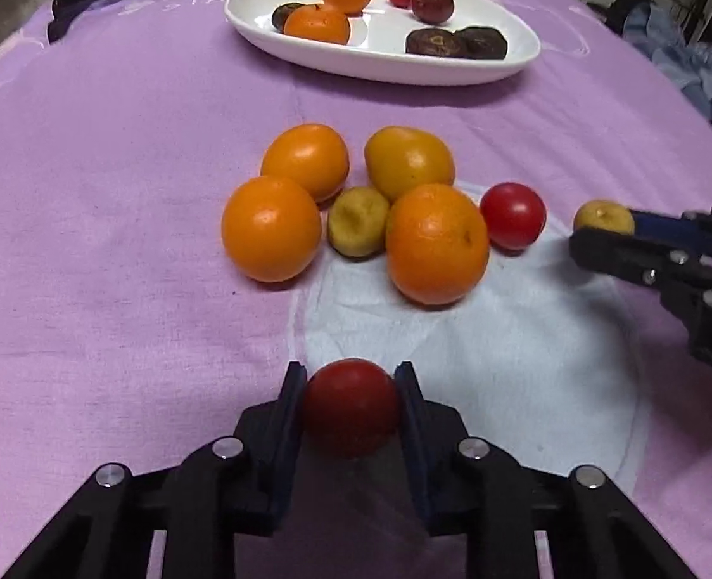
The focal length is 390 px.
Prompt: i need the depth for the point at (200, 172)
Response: ~17 cm.

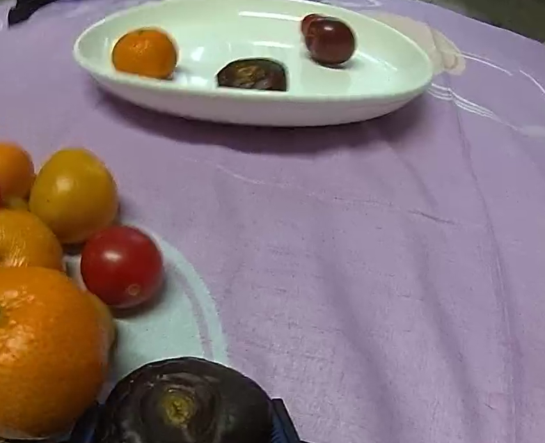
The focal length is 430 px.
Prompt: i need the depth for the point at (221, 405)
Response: ~10 cm.

